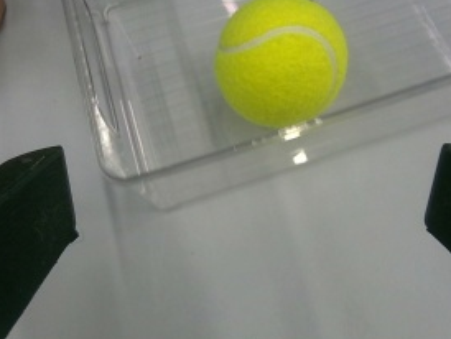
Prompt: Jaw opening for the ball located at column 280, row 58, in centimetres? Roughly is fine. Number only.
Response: 7

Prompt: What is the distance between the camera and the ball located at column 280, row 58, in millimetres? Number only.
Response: 165

